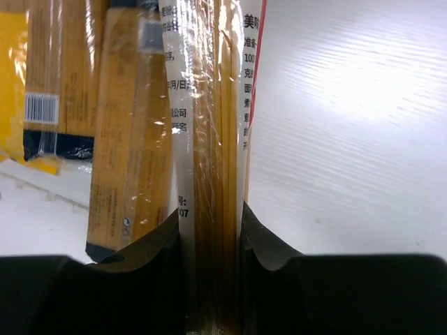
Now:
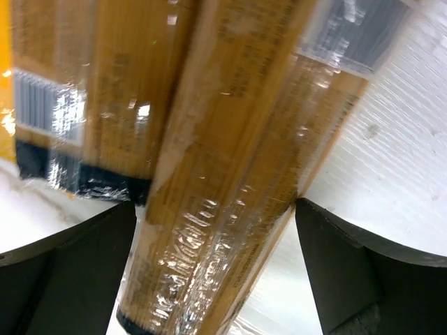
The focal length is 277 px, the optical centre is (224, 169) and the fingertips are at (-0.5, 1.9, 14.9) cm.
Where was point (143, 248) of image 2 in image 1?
[94, 177]
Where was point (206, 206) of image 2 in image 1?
[120, 133]
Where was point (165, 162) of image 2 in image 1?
[99, 118]
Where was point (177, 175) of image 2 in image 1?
[104, 121]
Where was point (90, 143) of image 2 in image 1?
[61, 120]
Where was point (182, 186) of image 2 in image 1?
[107, 126]
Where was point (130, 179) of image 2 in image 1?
[84, 138]
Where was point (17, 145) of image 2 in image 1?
[25, 134]
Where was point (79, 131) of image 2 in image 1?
[56, 115]
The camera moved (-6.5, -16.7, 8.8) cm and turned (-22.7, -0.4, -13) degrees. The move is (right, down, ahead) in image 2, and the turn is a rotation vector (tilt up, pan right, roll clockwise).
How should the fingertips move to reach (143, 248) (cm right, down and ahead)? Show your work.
In image 1: (94, 177)
Lens distortion: small
Without the rotation = (94, 177) rotated by (22.7, 0.4, 13) degrees = (99, 30)
Disparity in y = 30 - 248 = -218 px
Pixels from centre = 30 - 169 = -139 px
Depth = (focal length * move down - pixels from centre * move ahead) / disparity = (277 * (-16.7) - (-139) * 8.8) / (-218) = (-4625.9 - (-1223.2)) / (-218) = -3402.7 / (-218) = 15.6 cm
Right of the camera = (x - centre x) * depth / focal length = (143 - 224) * 15.6 / 277 = -4.6 cm
Down from the camera = (y - centre y) * depth / focal length = (248 - 169) * 15.6 / 277 = 4.4 cm
Offset = (right, down, depth) - fingertips = (-4.6, 4.4, 15.6) - (-0.5, 1.9, 14.9) = (-4.1, 2.5, 0.7) cm
If I closed now, would that point be between the fingertips? no
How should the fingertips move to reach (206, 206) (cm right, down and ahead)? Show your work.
In image 1: (120, 133)
Lens distortion: small
Without the rotation = (120, 133) rotated by (22.7, 0.4, 13) degrees = (132, -18)
Disparity in y = -18 - 206 = -224 px
Pixels from centre = -18 - 169 = -187 px
Depth = (focal length * move down - pixels from centre * move ahead) / disparity = (277 * (-16.7) - (-187) * 8.8) / (-224) = (-4625.9 - (-1645.6)) / (-224) = -2980.3 / (-224) = 13.3 cm
Right of the camera = (x - centre x) * depth / focal length = (206 - 224) * 13.3 / 277 = -0.9 cm
Down from the camera = (y - centre y) * depth / focal length = (206 - 169) * 13.3 / 277 = 1.8 cm
Offset = (right, down, depth) - fingertips = (-0.9, 1.8, 13.3) - (-0.5, 1.9, 14.9) = (-0.4, -0.1, -1.6) cm
If I closed now, would that point be between the fingertips? maybe
